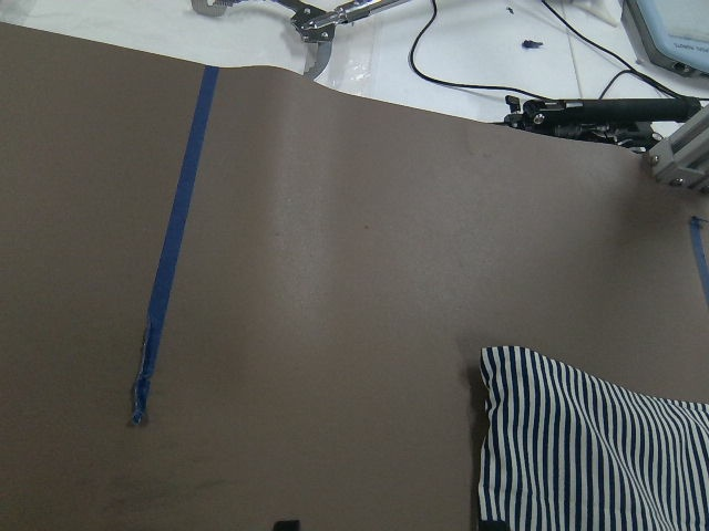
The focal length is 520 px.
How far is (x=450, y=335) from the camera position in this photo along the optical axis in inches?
13.17

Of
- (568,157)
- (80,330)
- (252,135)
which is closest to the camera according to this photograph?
(80,330)

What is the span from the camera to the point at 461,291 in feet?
1.148

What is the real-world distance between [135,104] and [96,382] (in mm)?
190

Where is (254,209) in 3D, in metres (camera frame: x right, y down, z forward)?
(-0.066, -0.039, 0.338)

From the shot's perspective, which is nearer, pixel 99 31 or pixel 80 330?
pixel 80 330

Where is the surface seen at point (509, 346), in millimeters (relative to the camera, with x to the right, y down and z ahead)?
(97, 50, 326)

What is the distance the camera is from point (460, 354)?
331mm

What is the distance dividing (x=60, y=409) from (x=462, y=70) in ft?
1.744

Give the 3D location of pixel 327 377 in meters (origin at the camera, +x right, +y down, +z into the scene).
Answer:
(-0.016, 0.064, 0.302)

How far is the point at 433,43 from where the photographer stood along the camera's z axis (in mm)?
608

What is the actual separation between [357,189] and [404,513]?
0.209m

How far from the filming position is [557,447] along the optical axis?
312 millimetres

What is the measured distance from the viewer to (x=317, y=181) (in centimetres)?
35.9

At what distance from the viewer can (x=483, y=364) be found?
0.324m

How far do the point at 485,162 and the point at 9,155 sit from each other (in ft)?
1.072

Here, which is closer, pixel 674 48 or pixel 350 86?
pixel 350 86

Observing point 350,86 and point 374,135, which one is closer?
point 374,135

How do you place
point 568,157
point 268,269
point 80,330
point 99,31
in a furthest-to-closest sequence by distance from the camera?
point 99,31
point 568,157
point 268,269
point 80,330

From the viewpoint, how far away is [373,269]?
13.41 inches

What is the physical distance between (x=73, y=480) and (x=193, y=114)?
23.8 cm

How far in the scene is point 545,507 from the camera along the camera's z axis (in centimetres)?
29.9

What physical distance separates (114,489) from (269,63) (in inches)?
16.73
